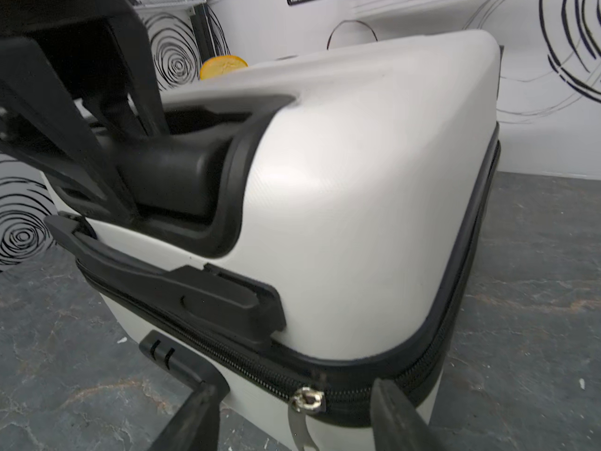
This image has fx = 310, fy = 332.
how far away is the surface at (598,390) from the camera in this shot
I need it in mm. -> The surface at (598,390) sits about 243 millimeters away.
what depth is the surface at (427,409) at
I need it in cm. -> I'd say 19.5 centimeters.
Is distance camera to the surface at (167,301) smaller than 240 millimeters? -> Yep.
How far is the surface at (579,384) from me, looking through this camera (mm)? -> Somewhere near 249 millimeters.
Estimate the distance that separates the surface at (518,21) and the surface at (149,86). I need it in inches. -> Looks like 21.8 inches.
